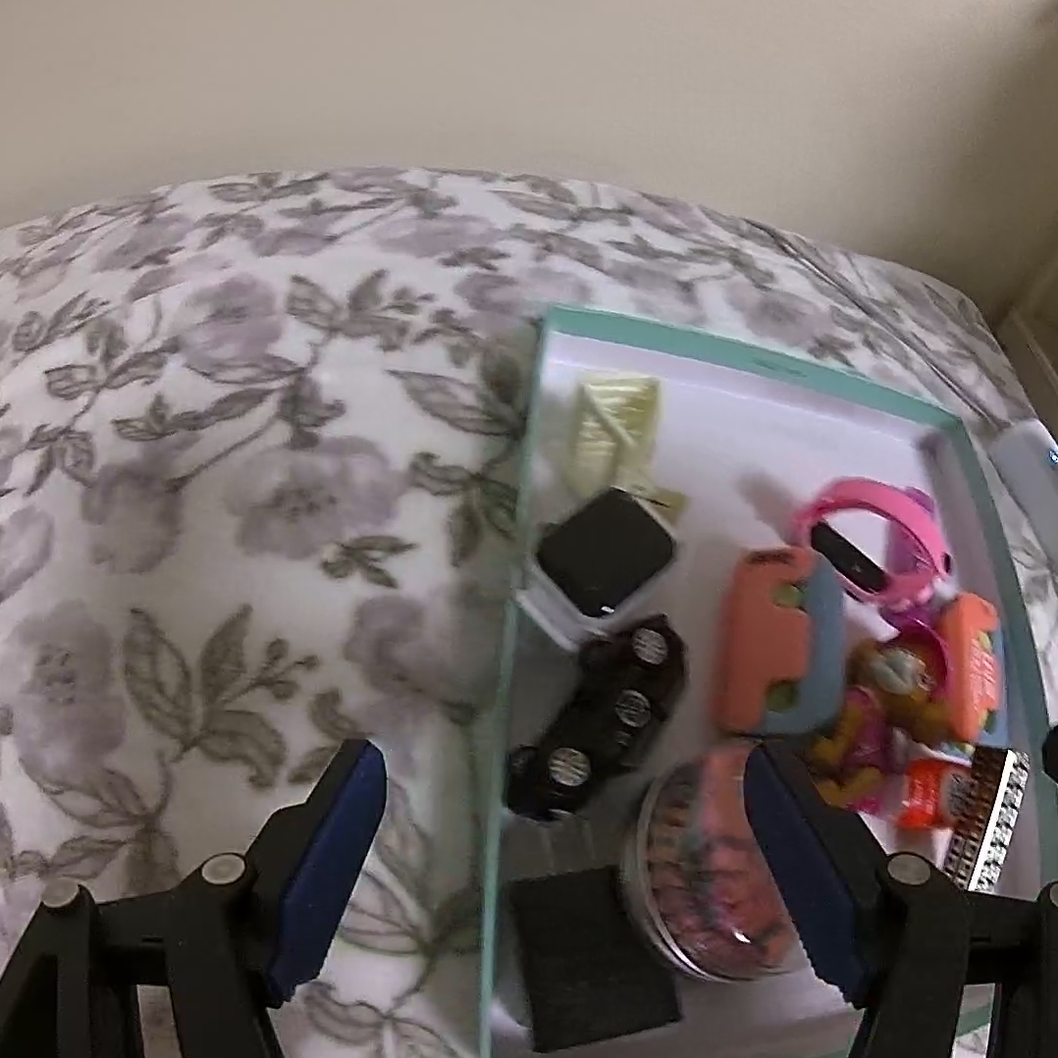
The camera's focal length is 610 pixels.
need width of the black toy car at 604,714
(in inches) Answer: 1 inch
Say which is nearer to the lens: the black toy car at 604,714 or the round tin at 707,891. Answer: The round tin
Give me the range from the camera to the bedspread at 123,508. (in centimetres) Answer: 20 centimetres
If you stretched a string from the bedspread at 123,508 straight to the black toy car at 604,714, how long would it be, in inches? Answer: 8 inches
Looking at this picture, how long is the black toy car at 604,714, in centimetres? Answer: 7 centimetres
